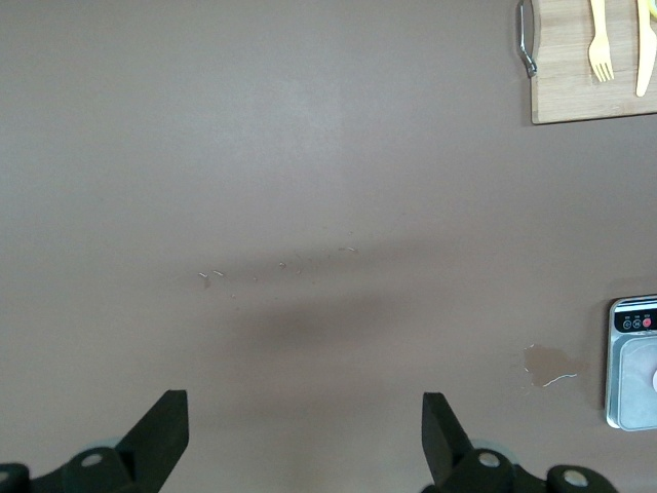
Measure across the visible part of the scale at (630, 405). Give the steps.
Actual size ≈ 19.8 cm
Opposite edges: (631, 298), (631, 430)
Size in the image = 430 − 298 = 132 px
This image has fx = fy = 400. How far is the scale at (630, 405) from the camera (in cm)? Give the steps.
Depth = focal length × actual size ÷ size in the image = 400 × 19.8 ÷ 132 = 60.0 cm
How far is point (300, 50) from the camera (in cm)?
49.5
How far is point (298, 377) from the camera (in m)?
0.574
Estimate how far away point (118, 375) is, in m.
0.558
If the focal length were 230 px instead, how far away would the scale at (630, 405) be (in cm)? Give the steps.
Depth = focal length × actual size ÷ size in the image = 230 × 19.8 ÷ 132 = 34.5 cm
